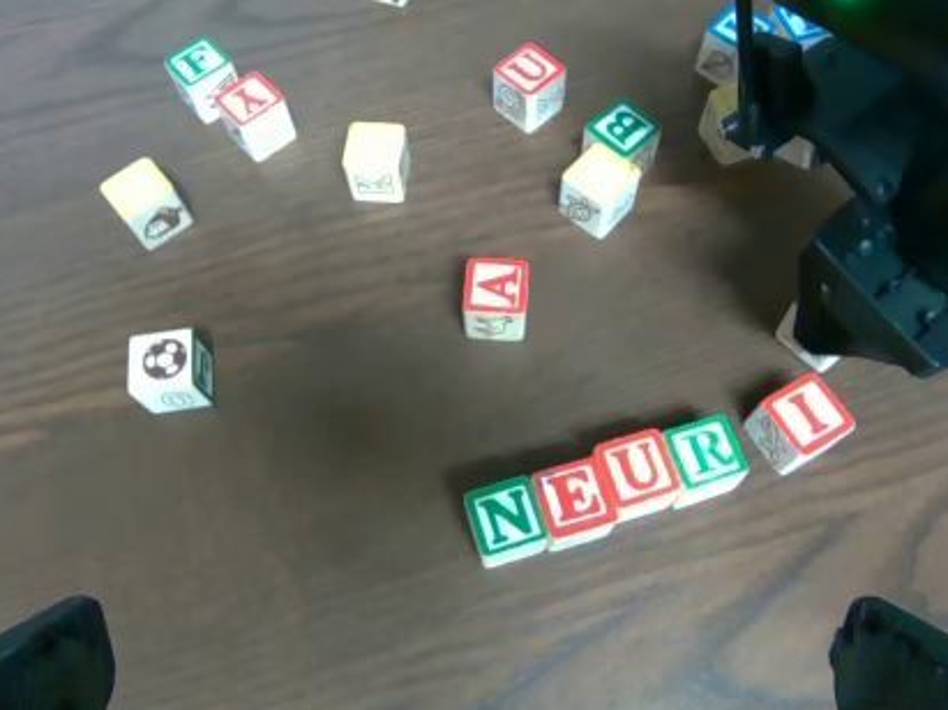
the green block @ x=501, y=510 side relative to gripper (left/right) = Right
required lateral move for the cube @ x=169, y=360 = Left
the cube @ x=169, y=360 forward distance from tips along the gripper's axis = 0.246m
gripper advance needed to reach the green block @ x=501, y=510 = 0.190m
